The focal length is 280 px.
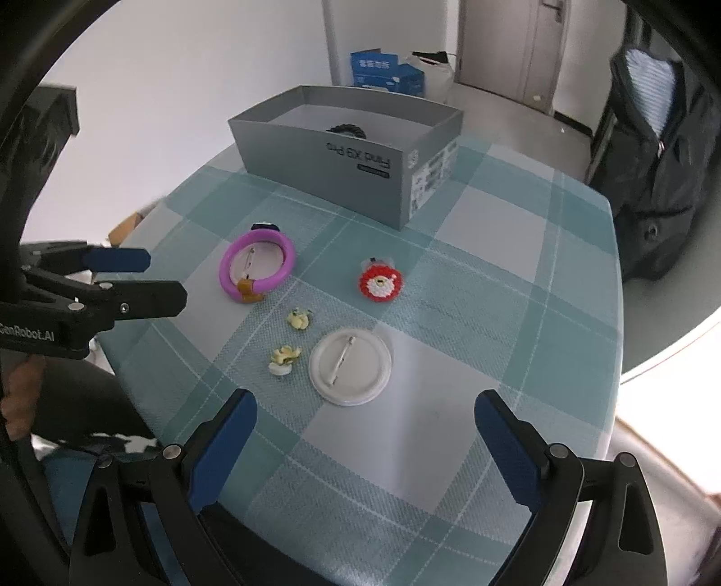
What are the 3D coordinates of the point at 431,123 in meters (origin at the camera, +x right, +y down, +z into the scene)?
(0.053, -0.157, 0.188)

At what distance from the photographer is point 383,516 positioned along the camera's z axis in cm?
10.2

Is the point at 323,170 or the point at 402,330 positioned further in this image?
the point at 323,170

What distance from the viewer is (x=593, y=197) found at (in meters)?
0.202

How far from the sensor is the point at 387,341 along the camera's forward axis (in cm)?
14.6

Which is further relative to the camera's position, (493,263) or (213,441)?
(493,263)

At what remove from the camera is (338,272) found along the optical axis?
169 millimetres

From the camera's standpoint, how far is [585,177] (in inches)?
36.96

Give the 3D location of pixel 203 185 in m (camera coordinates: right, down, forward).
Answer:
(-0.174, -0.135, 0.235)

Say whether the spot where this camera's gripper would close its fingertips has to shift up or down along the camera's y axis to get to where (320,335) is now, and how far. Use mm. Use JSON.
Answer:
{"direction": "up", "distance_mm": 24}

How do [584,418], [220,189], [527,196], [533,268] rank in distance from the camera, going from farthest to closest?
[220,189] → [527,196] → [533,268] → [584,418]

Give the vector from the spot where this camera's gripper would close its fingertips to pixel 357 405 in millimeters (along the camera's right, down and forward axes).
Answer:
(-6, 9, 1)

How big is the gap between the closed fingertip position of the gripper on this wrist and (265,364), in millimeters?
59

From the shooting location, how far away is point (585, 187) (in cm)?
21.0

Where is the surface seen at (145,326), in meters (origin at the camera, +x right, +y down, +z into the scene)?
(-0.165, 0.010, 0.158)

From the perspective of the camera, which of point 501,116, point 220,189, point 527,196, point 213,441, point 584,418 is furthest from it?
point 501,116

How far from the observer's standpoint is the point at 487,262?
0.167 meters

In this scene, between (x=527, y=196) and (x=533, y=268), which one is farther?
(x=527, y=196)

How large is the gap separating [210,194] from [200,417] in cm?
20.9

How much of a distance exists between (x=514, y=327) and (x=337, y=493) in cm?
12.9

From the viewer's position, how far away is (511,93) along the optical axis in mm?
1479

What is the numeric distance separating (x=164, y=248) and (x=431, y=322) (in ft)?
0.755

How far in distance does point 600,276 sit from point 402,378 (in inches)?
6.75

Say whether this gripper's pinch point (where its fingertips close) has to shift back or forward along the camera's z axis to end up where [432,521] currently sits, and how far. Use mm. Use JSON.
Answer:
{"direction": "back", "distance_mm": 31}

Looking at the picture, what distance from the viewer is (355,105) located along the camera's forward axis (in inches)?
8.28

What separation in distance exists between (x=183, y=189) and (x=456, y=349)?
1.027 ft

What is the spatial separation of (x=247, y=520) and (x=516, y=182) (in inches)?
12.45
